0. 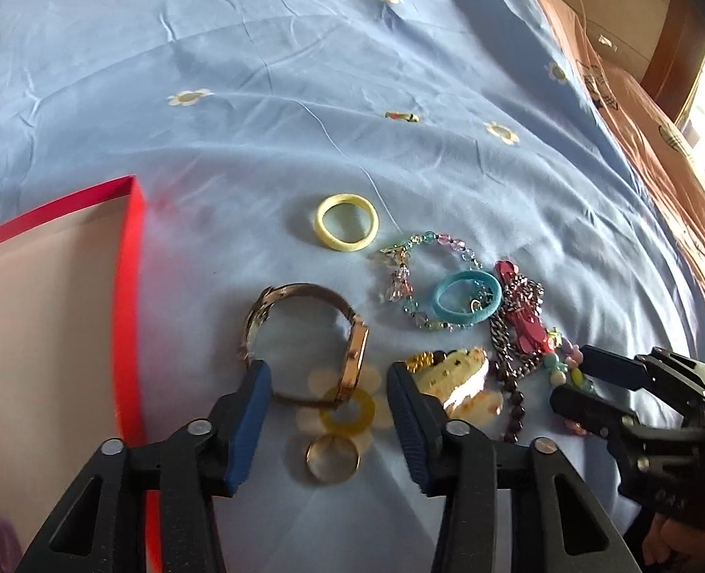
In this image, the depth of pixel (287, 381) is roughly 13.2cm.
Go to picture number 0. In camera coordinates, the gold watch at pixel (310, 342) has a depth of 14.4cm.
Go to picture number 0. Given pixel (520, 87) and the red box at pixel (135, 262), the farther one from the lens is pixel (520, 87).
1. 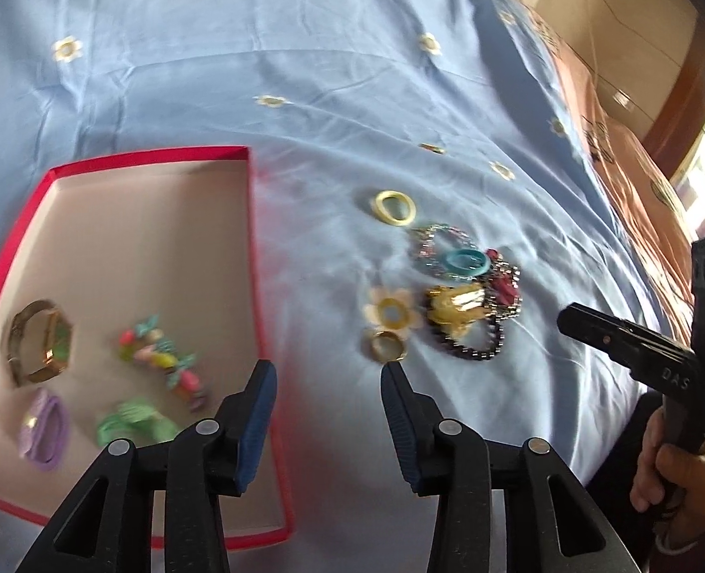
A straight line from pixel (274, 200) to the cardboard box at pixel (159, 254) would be 10.4cm long.
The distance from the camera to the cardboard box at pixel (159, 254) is 19.0cm.
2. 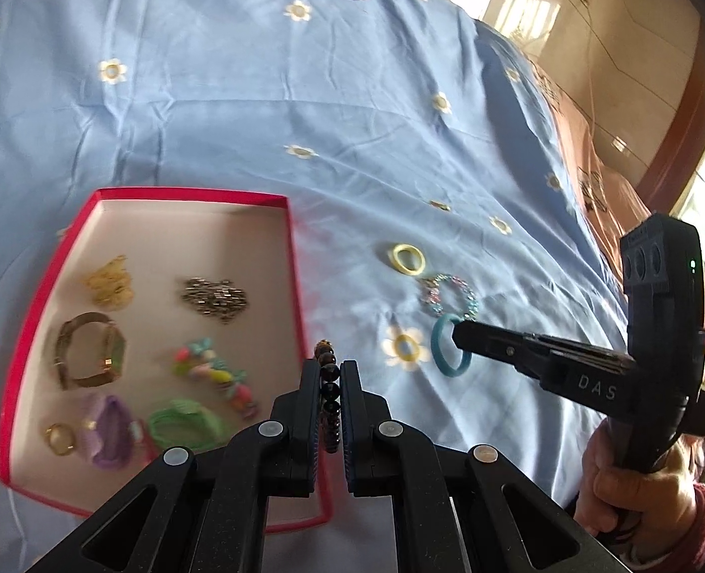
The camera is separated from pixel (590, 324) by 36.5cm.
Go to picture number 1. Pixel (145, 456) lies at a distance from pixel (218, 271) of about 15.0cm.
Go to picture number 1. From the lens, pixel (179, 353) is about 15.7cm away.
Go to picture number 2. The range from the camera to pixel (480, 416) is 22.0cm.
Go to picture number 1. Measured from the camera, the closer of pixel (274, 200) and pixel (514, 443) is pixel (514, 443).
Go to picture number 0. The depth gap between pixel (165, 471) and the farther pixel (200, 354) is 7.7cm.
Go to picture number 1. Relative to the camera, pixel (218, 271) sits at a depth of 19.5cm.
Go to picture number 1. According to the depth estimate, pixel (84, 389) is 12.3cm from the camera.
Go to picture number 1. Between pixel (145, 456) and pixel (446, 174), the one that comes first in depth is pixel (145, 456).
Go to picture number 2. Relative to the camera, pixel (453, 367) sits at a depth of 24.5cm.
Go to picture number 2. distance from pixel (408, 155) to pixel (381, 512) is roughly 50.6cm
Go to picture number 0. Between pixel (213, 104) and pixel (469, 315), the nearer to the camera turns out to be pixel (469, 315).
